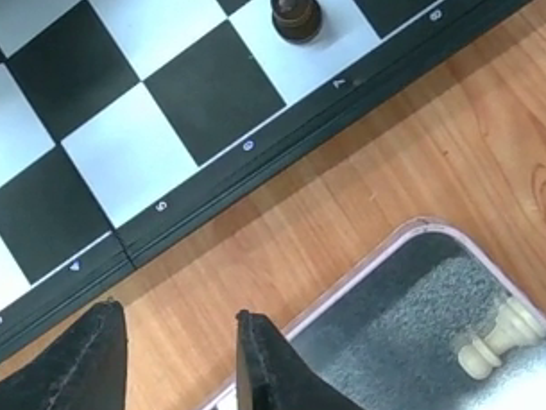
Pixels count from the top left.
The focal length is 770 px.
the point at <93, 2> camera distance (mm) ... 259
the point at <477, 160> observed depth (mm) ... 263
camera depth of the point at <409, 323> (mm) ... 263
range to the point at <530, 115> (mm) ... 260
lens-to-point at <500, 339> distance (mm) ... 248
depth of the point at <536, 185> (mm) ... 260
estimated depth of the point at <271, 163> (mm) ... 251
